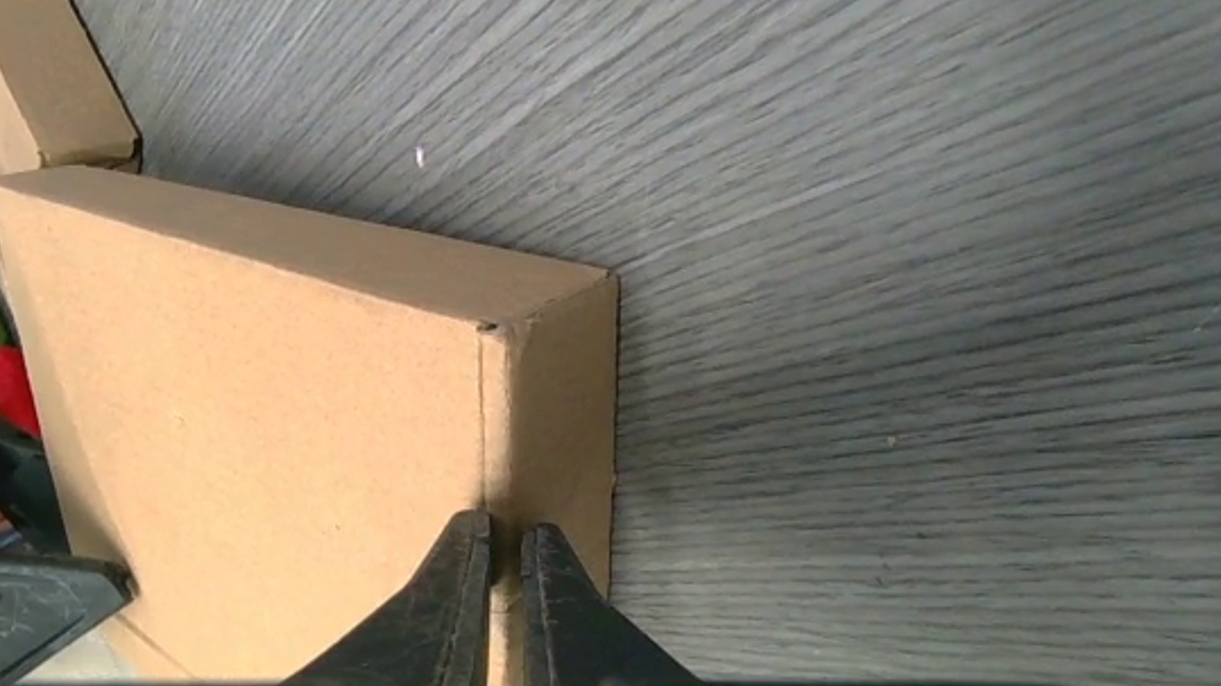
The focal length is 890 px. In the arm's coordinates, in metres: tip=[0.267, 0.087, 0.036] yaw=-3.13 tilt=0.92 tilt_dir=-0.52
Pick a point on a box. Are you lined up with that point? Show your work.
Box: pixel (10, 87)
Going straight down, the gripper lands at: (599, 488)
Offset right in the image ≈ -0.235 m
Offset up in the image ≈ 0.055 m
Image right, in the arm's axes = (cos(yaw), sin(yaw)) = (cos(-3.13), sin(-3.13)) = (-1.000, -0.012)
Image up, in the arm's axes = (-sin(yaw), cos(yaw)) = (0.012, -1.000)
Move = offset right × image right + offset up × image up = -0.235 × (-1.000, -0.012) + 0.055 × (0.012, -1.000) = (0.236, -0.052) m
Target = tip + move = (0.267, 0.087) + (0.236, -0.052) = (0.503, 0.035) m
Distance to move = √(0.236² + (-0.052)²) = 0.242 m
Lined up (within 0.02 m)? 0.242 ≥ 0.02, so no
